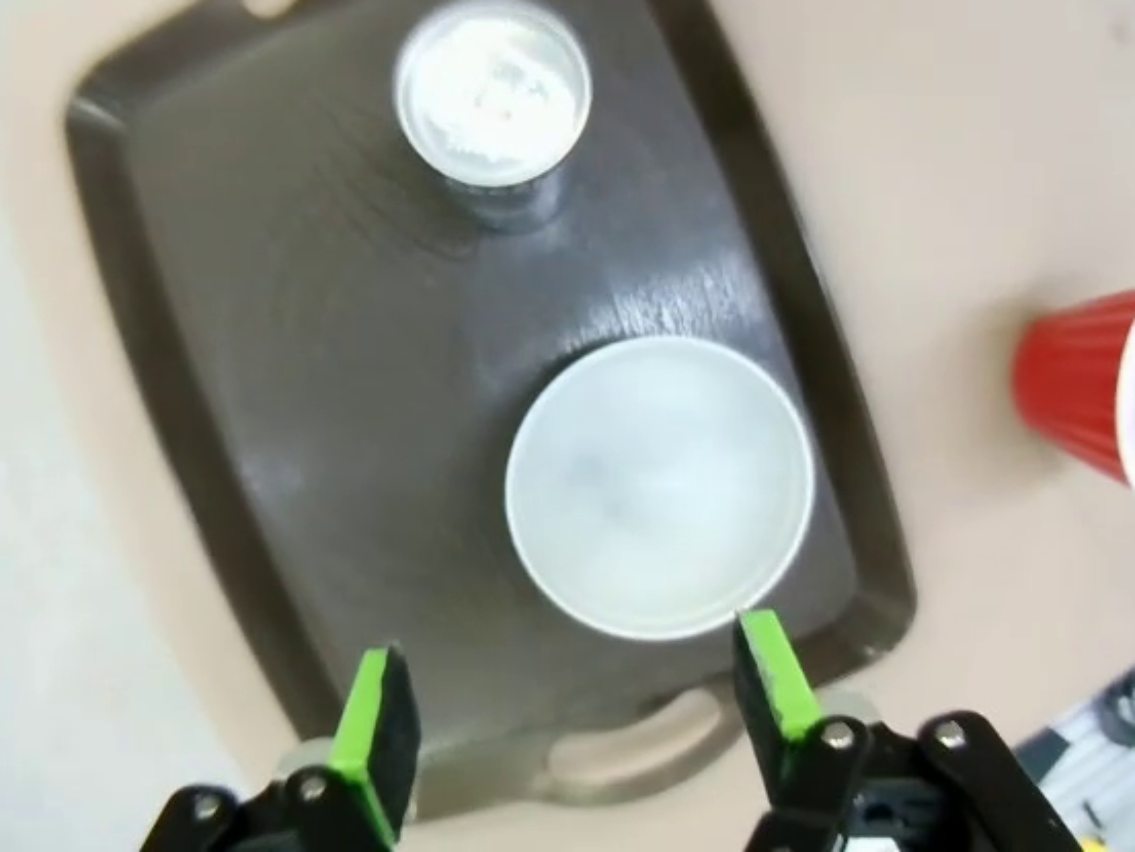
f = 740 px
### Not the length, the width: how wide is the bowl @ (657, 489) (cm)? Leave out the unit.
11.8

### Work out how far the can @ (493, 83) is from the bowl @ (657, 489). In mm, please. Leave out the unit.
188

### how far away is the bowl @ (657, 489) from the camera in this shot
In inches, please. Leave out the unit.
12.2

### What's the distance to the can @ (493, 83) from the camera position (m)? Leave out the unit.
0.186

